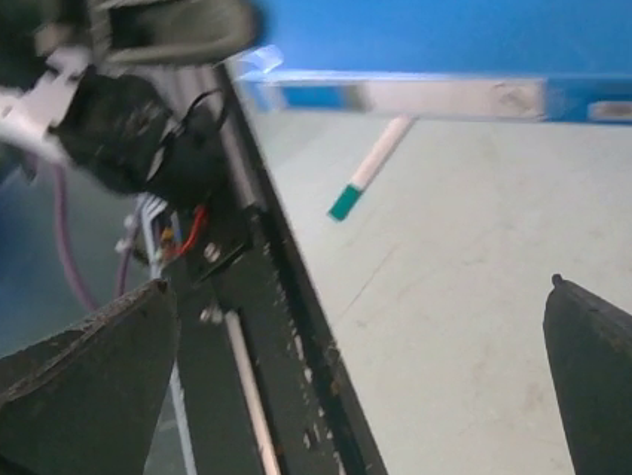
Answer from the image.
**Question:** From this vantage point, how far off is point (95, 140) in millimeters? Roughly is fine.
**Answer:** It's 504 millimeters away.

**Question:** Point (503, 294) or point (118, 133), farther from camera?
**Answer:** The more distant is point (118, 133).

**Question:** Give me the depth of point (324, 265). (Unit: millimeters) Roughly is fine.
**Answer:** It's roughly 503 millimeters from the lens.

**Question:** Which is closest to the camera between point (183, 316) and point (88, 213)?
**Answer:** Point (183, 316) is in front.

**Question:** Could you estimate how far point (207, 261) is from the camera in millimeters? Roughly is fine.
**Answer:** I'd say 577 millimeters.

